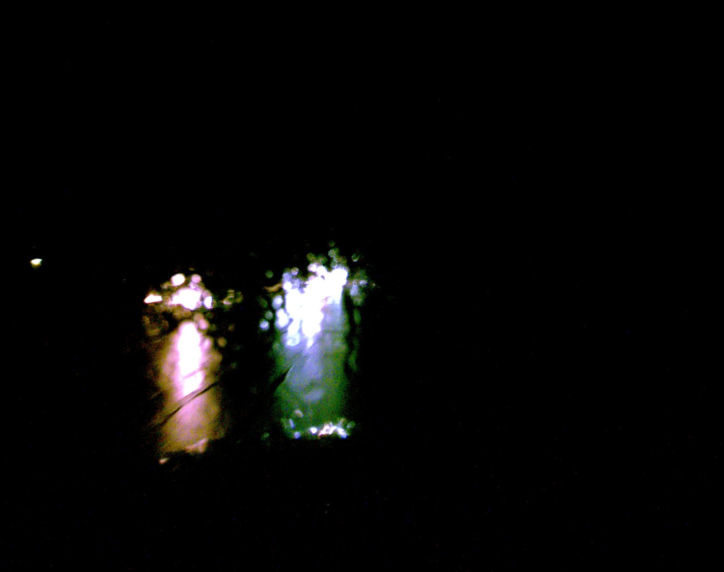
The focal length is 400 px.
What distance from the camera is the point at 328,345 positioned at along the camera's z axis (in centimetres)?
905

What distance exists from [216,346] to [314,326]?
4131 mm

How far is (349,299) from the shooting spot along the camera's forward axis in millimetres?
28057

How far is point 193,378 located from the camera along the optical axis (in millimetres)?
6342

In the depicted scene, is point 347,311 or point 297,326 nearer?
point 297,326

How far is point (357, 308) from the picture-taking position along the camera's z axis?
777 inches

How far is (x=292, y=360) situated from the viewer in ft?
24.5

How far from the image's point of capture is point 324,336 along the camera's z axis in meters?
10.4

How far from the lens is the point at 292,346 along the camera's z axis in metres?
8.77

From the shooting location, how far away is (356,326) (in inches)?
489

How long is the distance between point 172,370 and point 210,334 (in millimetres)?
4029

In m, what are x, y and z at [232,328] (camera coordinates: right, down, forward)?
(-3.90, 1.28, 11.80)

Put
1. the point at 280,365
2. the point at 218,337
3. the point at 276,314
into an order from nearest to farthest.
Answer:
the point at 280,365 → the point at 218,337 → the point at 276,314

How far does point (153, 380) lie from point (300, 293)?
22.5 m

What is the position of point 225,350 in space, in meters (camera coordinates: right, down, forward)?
(-2.92, 1.37, 8.43)

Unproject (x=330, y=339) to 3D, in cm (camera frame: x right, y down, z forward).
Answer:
(-82, 134, 1003)

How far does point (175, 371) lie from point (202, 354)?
4.87 feet

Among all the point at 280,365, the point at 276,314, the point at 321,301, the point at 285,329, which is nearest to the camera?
the point at 280,365

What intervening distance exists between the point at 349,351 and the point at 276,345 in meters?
1.88

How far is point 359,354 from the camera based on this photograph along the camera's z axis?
8.02 metres

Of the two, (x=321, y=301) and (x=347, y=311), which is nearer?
(x=347, y=311)

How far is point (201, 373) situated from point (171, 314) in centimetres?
978
